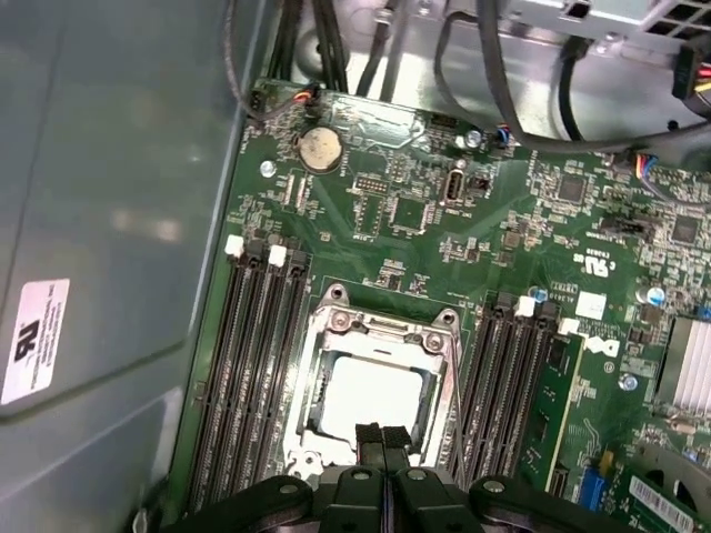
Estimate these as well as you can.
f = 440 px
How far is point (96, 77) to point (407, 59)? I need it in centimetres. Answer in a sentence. Point (407, 59) lies at a distance from point (96, 77) of about 16.1 cm.
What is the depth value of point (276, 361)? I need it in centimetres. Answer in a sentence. The z-distance from the camera to point (276, 361) is 21.5 cm.
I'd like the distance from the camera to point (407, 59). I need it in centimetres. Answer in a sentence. Point (407, 59) appears at a camera distance of 22.7 cm.
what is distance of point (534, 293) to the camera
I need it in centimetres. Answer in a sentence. Point (534, 293) is at a depth of 20.8 cm.
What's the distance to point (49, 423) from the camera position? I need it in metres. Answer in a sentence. Along the camera's viewing axis, point (49, 423) is 0.122 m out.
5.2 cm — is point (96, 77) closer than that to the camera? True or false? false
